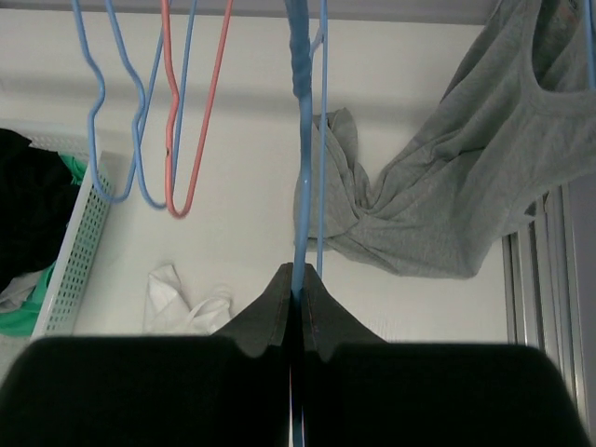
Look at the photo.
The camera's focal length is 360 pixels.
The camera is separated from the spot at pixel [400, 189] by 50.5 centimeters.
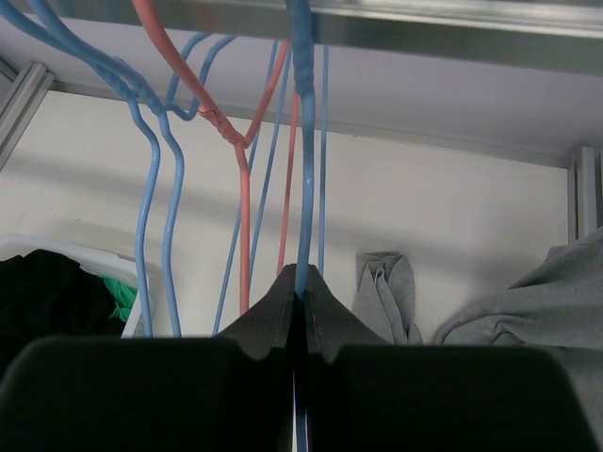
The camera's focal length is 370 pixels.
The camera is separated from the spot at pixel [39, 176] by 68.2 centimeters.
